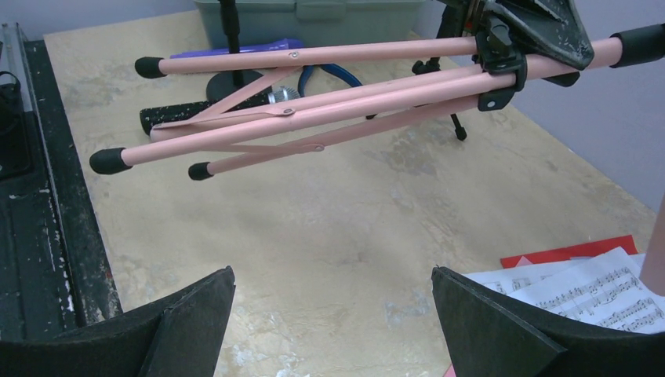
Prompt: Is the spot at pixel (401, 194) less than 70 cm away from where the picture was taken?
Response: Yes

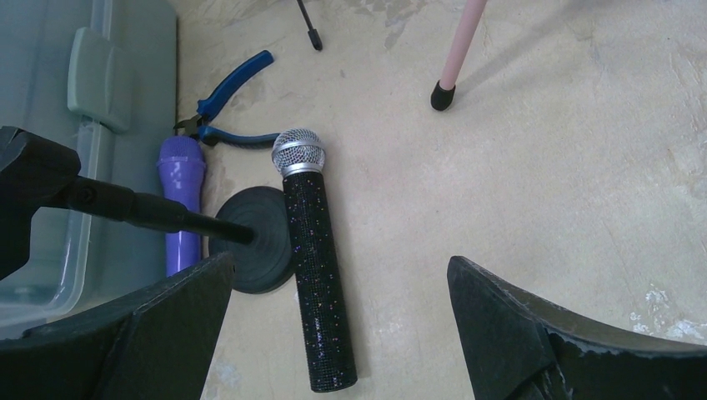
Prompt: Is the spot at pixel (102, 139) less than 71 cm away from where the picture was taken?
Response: Yes

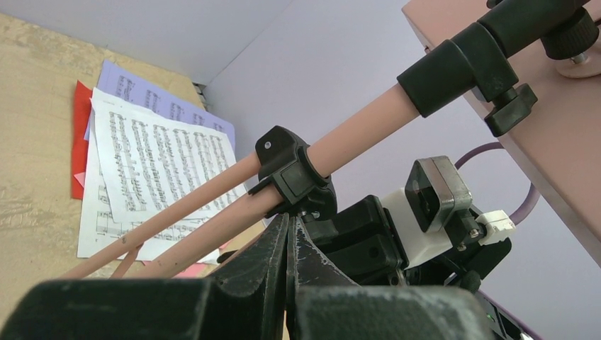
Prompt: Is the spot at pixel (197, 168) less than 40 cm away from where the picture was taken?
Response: No

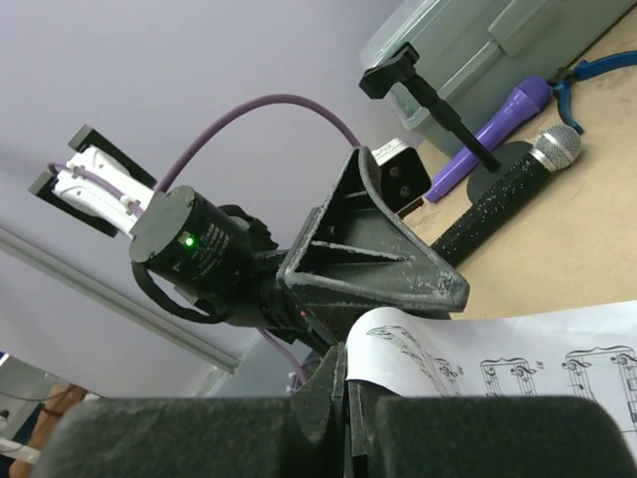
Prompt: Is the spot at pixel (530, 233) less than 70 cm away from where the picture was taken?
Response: Yes

